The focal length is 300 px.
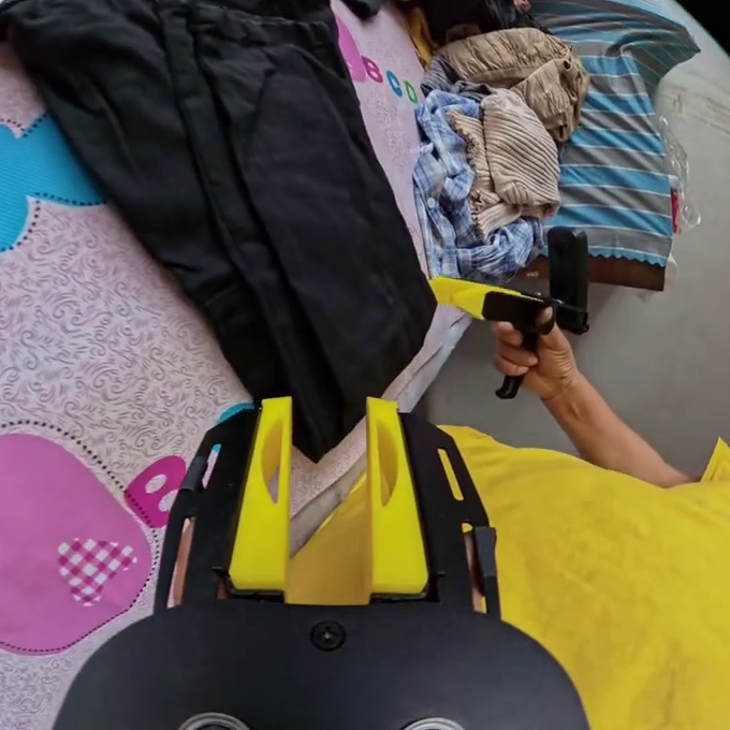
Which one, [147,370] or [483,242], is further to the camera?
[483,242]

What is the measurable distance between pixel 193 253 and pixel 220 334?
41 millimetres

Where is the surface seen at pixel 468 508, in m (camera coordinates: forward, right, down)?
(0.080, 0.031, 0.040)

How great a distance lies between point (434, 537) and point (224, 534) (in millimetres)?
54

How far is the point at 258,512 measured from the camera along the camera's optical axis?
0.069m

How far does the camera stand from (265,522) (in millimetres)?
66

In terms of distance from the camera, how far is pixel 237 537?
61mm

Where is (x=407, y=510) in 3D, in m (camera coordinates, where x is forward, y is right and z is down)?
(0.076, 0.013, 0.039)

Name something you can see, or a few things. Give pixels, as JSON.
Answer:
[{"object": "black long pants", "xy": [249, 163]}]

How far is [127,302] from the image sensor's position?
0.103m

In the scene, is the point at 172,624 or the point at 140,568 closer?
the point at 172,624

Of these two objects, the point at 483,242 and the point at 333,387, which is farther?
the point at 483,242

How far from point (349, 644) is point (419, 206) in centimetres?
37.7

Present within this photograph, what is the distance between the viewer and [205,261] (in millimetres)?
123

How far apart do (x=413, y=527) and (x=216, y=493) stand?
55mm

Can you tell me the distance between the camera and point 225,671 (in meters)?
0.030

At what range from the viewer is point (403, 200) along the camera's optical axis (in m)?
0.306

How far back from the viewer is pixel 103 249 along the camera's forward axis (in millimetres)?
91
